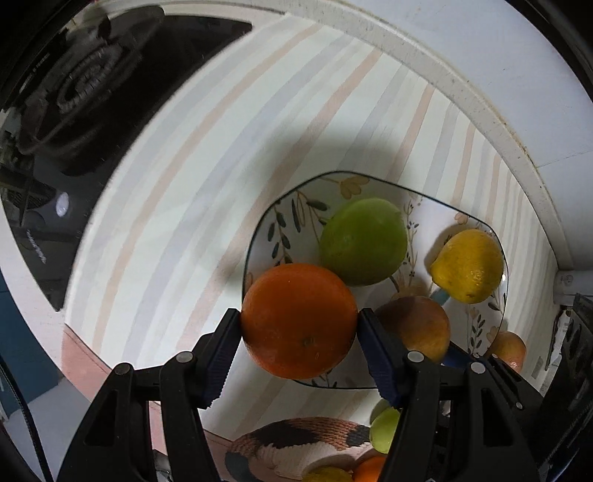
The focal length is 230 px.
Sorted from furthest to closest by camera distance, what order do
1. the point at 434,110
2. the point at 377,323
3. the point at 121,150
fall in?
the point at 434,110 > the point at 121,150 > the point at 377,323

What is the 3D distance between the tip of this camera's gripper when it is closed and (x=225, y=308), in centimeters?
6.4

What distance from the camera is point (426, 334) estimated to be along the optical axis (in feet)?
0.369

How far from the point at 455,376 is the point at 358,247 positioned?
83mm

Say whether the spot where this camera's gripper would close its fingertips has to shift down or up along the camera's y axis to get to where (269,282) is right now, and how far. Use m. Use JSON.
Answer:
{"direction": "up", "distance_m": 0.020}

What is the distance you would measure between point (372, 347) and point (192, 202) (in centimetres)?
15.7

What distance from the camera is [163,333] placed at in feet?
0.507

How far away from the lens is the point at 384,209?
0.405 ft

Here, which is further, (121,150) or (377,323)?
(121,150)

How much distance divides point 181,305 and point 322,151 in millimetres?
169

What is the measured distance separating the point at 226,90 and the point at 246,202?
0.117 metres

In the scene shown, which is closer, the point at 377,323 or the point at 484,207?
the point at 377,323

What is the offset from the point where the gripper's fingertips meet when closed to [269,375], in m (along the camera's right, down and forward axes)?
(-0.023, 0.066, 0.035)

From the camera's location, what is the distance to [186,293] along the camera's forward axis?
15.9 centimetres

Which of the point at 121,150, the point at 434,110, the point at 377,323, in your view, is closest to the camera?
the point at 377,323

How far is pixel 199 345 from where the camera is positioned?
0.275 ft

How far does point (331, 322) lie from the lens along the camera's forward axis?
101mm

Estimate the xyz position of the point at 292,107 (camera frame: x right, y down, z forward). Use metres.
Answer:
(-0.005, -0.129, 0.174)

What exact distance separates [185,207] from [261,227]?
71 millimetres

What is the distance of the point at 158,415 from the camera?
14.9cm

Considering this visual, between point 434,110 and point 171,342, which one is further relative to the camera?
point 434,110

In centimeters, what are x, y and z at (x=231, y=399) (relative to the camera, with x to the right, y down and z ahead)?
(-5.8, 12.8, 16.0)

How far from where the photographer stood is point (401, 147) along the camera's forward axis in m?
0.187

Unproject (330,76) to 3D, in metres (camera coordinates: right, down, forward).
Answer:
(0.033, -0.179, 0.180)

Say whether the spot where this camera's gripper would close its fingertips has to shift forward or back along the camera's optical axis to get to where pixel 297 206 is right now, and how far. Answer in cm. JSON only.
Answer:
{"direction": "forward", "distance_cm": 2.0}

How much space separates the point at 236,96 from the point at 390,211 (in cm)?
16.7
